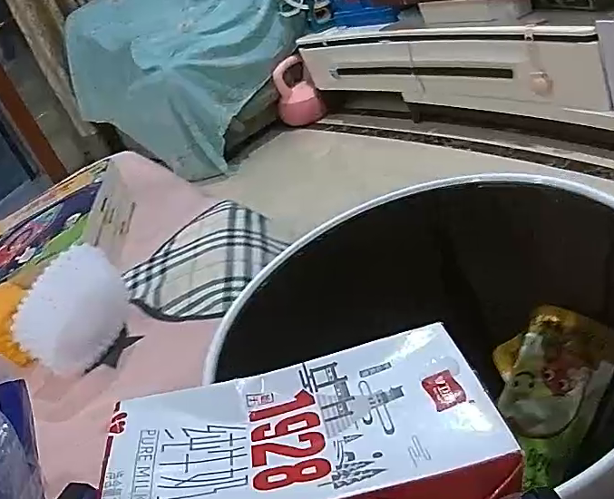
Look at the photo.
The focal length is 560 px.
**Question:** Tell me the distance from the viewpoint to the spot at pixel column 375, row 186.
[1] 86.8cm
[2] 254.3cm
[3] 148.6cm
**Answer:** 3

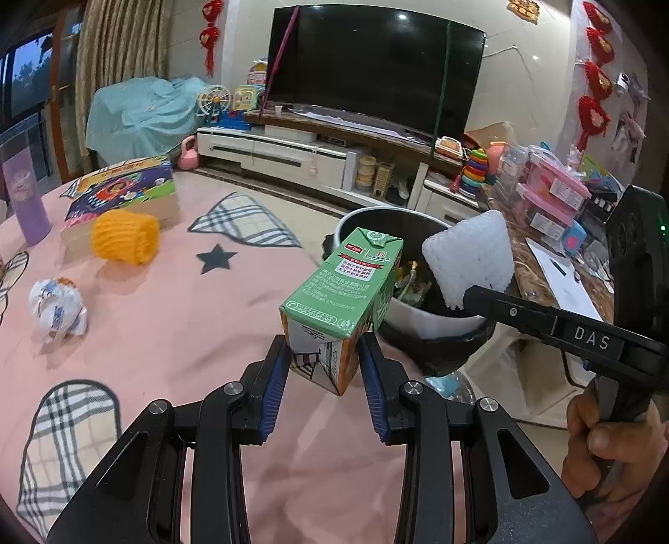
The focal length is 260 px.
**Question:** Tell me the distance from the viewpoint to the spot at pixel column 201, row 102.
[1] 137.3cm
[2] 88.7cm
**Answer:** 1

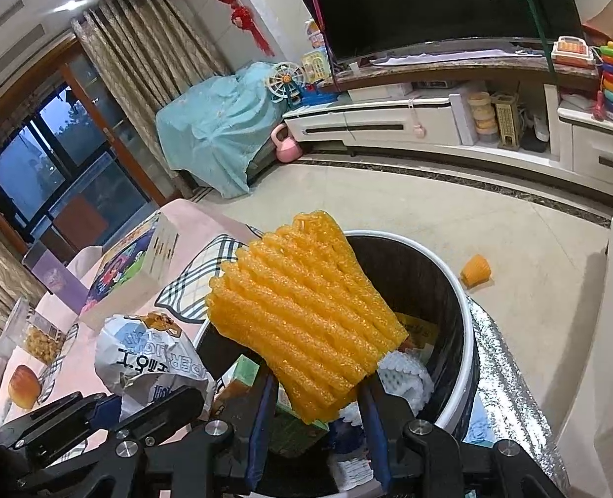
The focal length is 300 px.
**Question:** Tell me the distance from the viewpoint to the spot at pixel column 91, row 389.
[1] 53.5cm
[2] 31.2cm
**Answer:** 2

